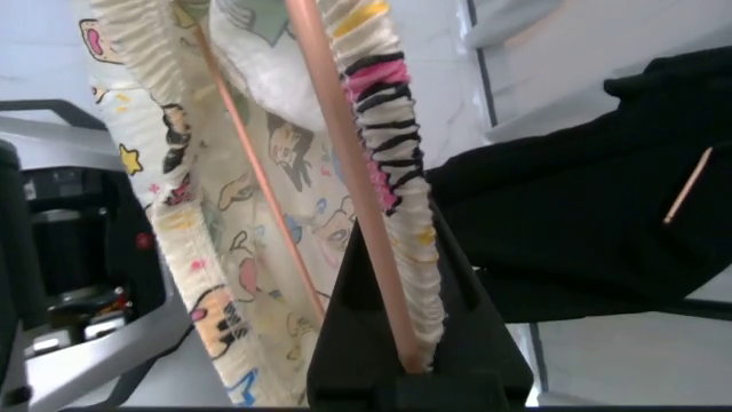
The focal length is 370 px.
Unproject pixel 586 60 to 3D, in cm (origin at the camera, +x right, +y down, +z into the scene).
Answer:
(71.4, -47.0, 116.7)

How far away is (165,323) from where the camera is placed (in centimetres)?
71.1

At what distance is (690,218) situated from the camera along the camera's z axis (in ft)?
1.18

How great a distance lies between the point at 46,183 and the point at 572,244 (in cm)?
89.3

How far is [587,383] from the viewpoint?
1.29 meters

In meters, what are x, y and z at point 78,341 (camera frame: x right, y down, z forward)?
(-0.553, 0.262, 0.709)

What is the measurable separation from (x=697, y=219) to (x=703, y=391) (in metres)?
0.99

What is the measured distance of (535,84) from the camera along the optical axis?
132.6 centimetres

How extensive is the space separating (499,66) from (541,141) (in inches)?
38.13

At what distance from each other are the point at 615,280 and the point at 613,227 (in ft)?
0.22

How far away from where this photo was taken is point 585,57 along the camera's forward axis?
116.7 cm

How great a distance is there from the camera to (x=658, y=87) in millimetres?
488

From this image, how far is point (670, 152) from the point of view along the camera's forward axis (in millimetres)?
416

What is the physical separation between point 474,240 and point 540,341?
1096mm

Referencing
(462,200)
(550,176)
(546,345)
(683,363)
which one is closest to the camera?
(550,176)

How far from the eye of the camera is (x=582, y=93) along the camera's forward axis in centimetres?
114.9

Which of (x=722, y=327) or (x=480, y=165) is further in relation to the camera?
(x=722, y=327)

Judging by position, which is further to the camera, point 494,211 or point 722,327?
point 722,327

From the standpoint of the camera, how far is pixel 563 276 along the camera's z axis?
1.442 feet

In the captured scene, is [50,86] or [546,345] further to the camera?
[546,345]

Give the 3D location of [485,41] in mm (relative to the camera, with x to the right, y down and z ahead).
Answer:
(474, -639, 1418)

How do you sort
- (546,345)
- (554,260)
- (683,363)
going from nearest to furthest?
(554,260), (683,363), (546,345)

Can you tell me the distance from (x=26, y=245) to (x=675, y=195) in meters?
0.61
